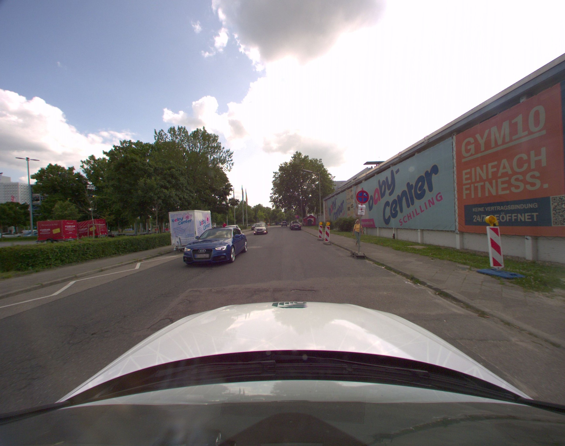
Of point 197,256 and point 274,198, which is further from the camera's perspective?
point 274,198

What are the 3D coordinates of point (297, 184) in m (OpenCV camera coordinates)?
(3.07, -10.09, 58.45)

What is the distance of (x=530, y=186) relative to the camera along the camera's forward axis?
9.29m

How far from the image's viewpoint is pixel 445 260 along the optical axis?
23.7ft

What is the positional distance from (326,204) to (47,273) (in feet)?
161

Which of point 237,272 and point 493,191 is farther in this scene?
point 493,191

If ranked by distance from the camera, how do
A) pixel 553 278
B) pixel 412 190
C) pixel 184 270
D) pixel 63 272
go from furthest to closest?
pixel 412 190 → pixel 63 272 → pixel 184 270 → pixel 553 278

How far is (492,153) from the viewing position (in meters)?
10.9

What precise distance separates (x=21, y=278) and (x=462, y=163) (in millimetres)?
20819

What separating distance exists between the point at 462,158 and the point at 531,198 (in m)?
4.40

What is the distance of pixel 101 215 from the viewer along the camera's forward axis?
56.5 meters

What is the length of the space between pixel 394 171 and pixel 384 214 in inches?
184

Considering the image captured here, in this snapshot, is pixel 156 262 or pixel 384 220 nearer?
pixel 156 262

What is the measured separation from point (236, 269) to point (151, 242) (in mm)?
11036

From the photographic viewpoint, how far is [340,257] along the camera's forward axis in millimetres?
9023

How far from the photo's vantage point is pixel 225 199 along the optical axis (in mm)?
59102

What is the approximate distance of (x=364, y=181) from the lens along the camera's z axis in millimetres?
27769

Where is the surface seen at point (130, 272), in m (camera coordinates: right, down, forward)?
(-5.56, 1.79, 7.51)

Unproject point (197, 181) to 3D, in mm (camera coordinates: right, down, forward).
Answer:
(-14941, -6689, 35555)

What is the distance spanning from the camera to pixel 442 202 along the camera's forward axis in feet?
47.5

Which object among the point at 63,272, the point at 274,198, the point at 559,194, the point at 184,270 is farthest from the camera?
the point at 274,198

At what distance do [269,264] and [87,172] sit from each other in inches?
2949

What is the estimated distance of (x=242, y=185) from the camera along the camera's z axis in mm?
58771
